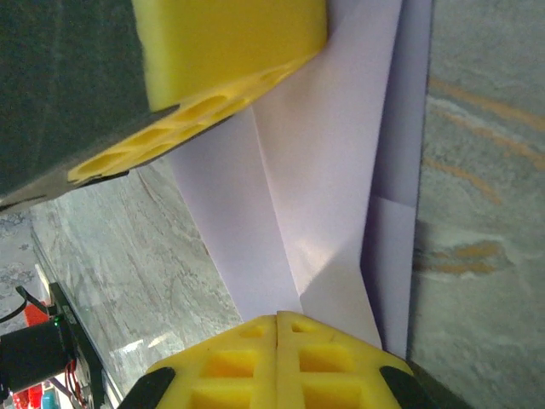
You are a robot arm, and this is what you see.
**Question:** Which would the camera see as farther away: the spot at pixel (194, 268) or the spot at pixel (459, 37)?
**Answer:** spot at pixel (194, 268)

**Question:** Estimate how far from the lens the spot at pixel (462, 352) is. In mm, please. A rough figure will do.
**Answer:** 61

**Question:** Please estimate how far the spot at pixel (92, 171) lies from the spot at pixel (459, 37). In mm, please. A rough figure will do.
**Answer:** 76

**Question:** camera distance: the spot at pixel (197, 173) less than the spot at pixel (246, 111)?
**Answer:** No

